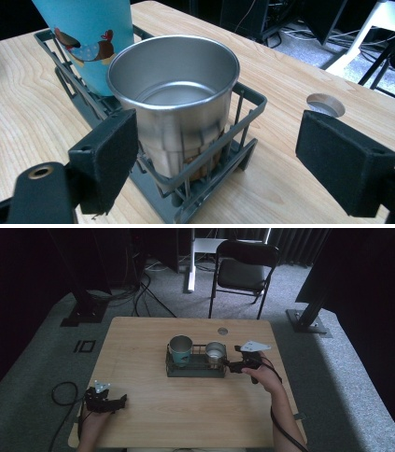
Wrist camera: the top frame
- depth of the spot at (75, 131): 9.9 in
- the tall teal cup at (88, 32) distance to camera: 6.6 in
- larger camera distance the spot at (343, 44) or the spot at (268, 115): The spot at (343, 44)
